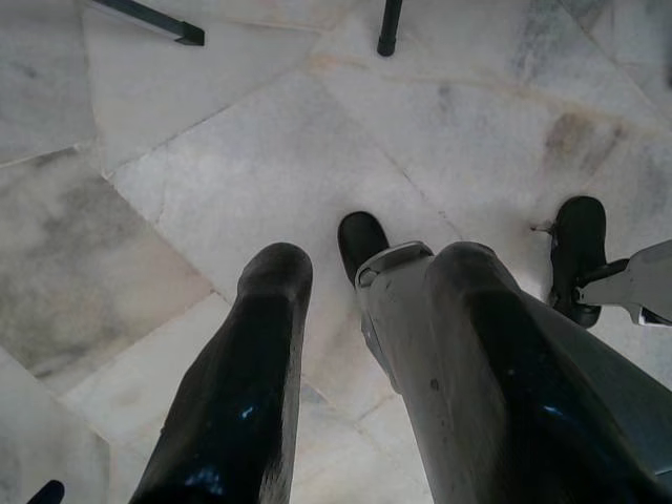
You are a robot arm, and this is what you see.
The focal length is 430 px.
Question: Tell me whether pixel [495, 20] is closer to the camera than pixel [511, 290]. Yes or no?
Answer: No.

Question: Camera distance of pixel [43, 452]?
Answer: 64.4 centimeters.

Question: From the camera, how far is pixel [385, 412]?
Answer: 64.5 centimeters.

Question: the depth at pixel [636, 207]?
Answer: 61.4 centimeters.

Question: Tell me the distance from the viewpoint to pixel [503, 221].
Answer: 61.4 centimeters.

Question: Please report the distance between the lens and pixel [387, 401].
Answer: 64.2 centimeters.

